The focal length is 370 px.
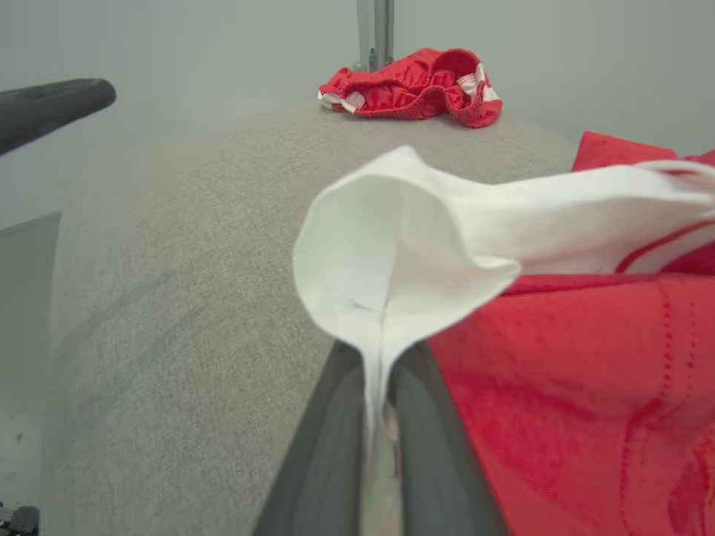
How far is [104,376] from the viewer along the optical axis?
0.694 ft

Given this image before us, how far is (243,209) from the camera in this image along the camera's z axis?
0.980 ft

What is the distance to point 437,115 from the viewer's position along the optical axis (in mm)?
416

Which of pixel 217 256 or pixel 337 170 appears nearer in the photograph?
pixel 217 256

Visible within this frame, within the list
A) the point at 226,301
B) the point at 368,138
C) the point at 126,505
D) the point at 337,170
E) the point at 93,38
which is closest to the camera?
the point at 126,505

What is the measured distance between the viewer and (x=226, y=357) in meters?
0.206

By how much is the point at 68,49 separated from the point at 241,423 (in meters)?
0.688

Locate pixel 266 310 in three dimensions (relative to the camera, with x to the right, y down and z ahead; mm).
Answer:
(-56, 26, 226)

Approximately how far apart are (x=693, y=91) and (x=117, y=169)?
27.69 inches

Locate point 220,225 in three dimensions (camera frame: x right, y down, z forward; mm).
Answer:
(-106, -33, 287)

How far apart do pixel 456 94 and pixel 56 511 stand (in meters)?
0.443

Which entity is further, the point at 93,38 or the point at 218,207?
the point at 93,38

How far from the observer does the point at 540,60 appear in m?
0.619

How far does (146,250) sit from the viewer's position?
0.279 meters

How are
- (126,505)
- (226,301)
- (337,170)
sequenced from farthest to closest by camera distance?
(337,170) → (226,301) → (126,505)

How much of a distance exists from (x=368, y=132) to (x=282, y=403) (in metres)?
0.298

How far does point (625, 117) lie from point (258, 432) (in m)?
0.658

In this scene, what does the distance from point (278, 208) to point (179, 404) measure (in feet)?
0.530

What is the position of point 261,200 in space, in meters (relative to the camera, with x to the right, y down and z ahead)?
(-0.079, -0.056, 0.306)

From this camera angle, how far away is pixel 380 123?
404 millimetres

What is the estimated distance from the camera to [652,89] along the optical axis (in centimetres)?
49.1

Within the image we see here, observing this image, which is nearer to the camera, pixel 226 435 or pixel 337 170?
pixel 226 435

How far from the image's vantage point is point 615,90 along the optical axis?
534 mm
